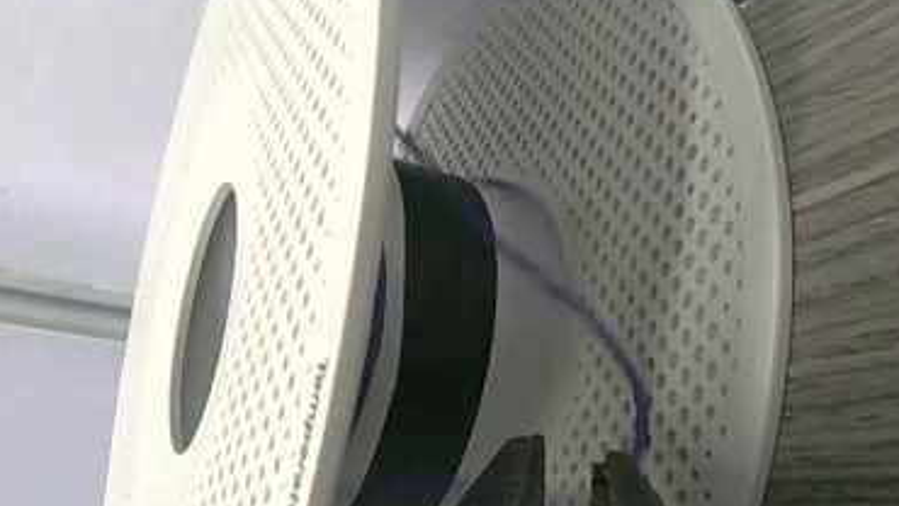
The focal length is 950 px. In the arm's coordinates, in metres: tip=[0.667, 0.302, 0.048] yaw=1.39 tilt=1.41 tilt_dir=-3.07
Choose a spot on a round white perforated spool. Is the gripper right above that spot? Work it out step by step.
Round white perforated spool: pixel (603, 83)
Going straight down, the gripper lands at: (564, 471)
Gap right in the image: about -0.002 m
Gap up in the image: about 0.080 m
Image right, in the arm's axes = (cos(yaw), sin(yaw)) = (cos(1.39), sin(1.39)) = (0.180, 0.984)
Image up, in the arm's axes = (-sin(yaw), cos(yaw)) = (-0.984, 0.180)
Move = gap right * image right + gap up * image up = -0.002 * (0.180, 0.984) + 0.080 * (-0.984, 0.180) = (-0.079, 0.012) m
New position = tip + move = (0.667, 0.302) + (-0.079, 0.012) = (0.588, 0.314) m
Distance to move = sqrt((-0.079)^2 + 0.012^2) = 0.080 m
Lined up (within 0.02 m)? 0.080 >= 0.02, so no
